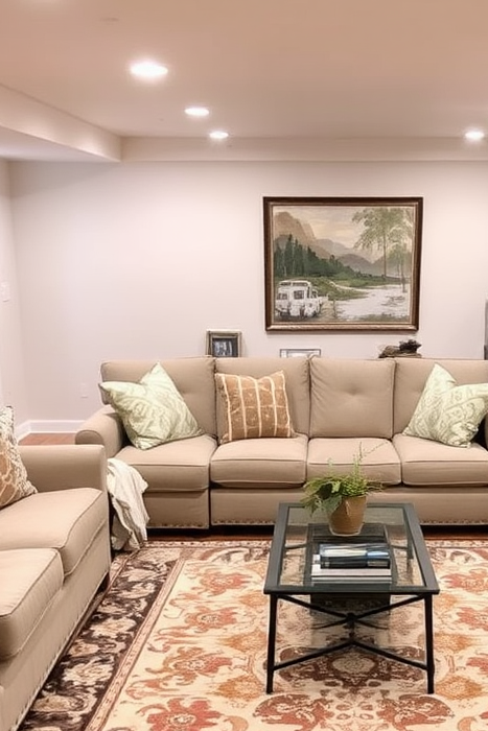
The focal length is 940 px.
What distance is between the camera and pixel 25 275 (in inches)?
326

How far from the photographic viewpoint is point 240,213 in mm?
8059

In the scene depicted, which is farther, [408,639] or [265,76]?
[265,76]

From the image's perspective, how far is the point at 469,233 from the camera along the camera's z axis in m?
7.88

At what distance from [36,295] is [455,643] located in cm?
547

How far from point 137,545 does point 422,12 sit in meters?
3.06

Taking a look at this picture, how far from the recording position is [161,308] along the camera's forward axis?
8191mm

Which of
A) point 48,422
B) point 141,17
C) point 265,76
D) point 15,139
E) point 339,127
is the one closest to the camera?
point 141,17

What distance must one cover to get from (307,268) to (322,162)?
0.85m

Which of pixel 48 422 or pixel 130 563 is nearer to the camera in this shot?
pixel 130 563

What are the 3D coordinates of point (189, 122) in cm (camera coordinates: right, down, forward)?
(-35, -162, 675)

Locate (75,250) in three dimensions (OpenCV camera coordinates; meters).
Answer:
(-1.37, -0.92, 8.21)

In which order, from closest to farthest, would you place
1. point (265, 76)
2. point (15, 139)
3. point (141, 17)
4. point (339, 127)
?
point (141, 17), point (265, 76), point (15, 139), point (339, 127)

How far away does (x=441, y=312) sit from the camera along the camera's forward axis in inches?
313

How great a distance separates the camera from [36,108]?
5.88 m

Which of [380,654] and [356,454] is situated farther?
[356,454]

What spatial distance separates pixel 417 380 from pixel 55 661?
3042mm

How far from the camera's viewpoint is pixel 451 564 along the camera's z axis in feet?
15.6

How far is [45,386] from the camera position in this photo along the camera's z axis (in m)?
8.38

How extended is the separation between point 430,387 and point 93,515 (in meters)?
2.40

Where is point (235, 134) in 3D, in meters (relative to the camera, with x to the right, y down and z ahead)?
(-0.04, -1.73, 7.51)

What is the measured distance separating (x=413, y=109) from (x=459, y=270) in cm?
228

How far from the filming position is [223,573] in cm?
472
